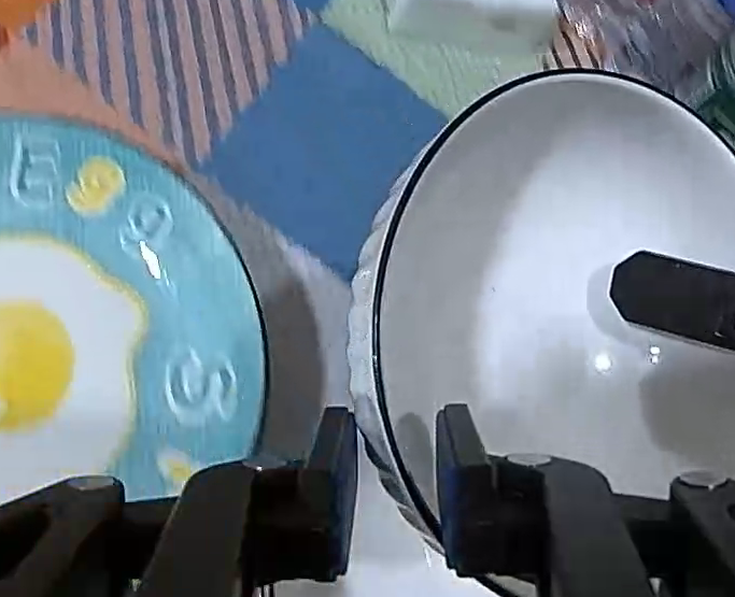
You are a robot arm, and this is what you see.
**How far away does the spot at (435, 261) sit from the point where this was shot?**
That's 18.9 cm.

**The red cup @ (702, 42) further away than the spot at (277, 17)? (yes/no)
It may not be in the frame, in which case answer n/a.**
n/a

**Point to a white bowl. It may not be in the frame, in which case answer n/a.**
(551, 261)

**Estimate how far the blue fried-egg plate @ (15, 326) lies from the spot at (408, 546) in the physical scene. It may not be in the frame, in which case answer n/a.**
About 20.1 cm, straight-line.

